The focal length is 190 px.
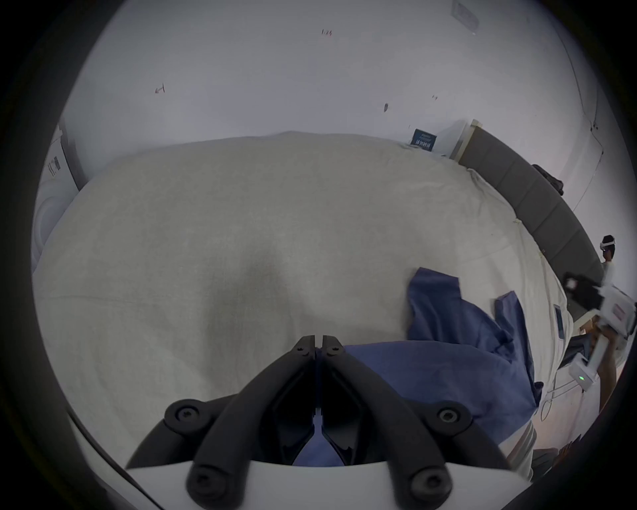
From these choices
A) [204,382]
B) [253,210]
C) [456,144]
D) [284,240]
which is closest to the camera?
[204,382]

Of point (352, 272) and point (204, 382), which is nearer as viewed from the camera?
point (204, 382)

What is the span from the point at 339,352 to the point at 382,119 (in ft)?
3.249

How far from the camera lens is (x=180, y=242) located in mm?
258

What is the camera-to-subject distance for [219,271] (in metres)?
0.243

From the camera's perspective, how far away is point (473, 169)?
2.409 ft

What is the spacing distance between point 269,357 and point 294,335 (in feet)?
0.129

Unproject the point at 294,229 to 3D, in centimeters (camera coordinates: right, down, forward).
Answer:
(-4.2, -4.4, 31.3)

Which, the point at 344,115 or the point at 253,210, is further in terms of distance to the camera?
the point at 344,115

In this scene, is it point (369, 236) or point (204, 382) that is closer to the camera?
point (204, 382)

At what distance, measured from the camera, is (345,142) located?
0.642 meters

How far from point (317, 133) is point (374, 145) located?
10.23 inches

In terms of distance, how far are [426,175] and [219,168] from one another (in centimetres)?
67.0

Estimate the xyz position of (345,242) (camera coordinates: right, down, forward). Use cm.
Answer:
(4.5, -2.3, 31.2)

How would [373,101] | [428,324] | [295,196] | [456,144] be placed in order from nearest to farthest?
[428,324]
[295,196]
[373,101]
[456,144]

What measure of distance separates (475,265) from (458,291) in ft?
0.567

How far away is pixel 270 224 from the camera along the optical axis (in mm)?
312

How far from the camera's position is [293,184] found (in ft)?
1.312

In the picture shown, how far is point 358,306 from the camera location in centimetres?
24.7

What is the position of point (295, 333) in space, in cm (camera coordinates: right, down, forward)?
(-2.9, 9.4, 21.2)

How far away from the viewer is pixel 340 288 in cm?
25.9

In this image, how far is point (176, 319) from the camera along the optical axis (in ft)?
0.619

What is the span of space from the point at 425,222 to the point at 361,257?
0.219 m
